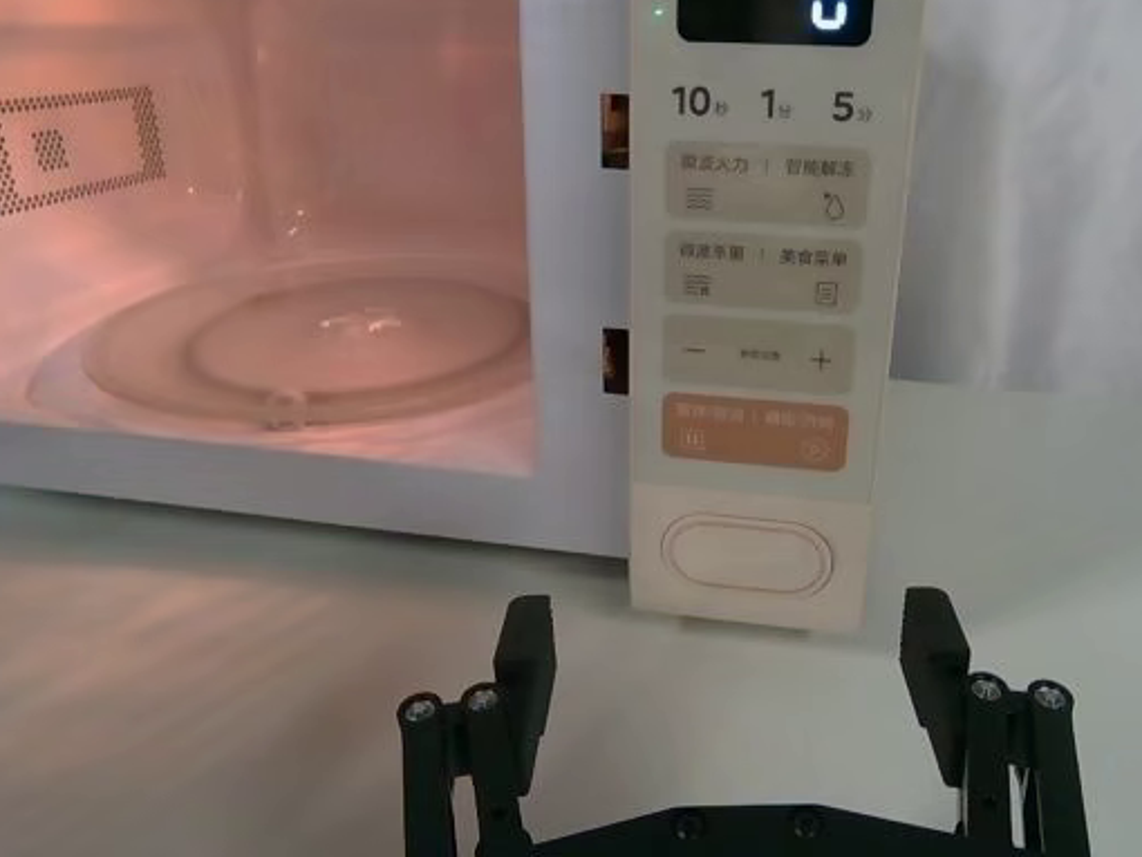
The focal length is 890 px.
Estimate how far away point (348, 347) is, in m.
0.434
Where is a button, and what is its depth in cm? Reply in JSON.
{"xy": [715, 549], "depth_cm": 29.6}
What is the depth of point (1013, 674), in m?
0.307
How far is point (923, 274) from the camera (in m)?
0.610
